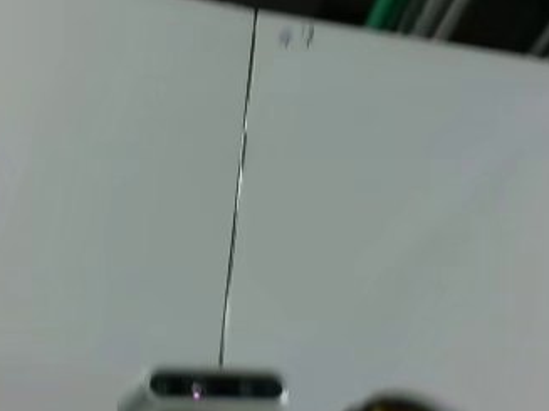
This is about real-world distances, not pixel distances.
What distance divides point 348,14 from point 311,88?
1.957m

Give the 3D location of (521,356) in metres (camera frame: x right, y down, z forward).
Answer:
(0.246, 0.151, 1.015)

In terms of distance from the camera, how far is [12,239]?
954 mm

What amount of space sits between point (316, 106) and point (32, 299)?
0.361 metres

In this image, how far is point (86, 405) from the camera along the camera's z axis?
913 millimetres

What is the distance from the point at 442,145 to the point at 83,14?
1.325 feet

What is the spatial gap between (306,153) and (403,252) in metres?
0.144

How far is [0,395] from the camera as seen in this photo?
90.3cm

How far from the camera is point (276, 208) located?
1025mm

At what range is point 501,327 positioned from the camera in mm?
1023

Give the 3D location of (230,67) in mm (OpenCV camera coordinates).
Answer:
(-46, -146, 1081)

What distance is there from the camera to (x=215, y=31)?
43.16 inches

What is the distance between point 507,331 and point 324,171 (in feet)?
0.805

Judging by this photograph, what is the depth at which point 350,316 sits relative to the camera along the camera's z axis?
0.995 meters

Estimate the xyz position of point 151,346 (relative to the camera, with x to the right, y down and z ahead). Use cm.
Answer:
(-11.5, 13.2, 94.4)

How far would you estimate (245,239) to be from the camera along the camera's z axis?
1005 mm

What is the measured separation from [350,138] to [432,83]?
4.89 inches

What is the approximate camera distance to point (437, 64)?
1138 mm
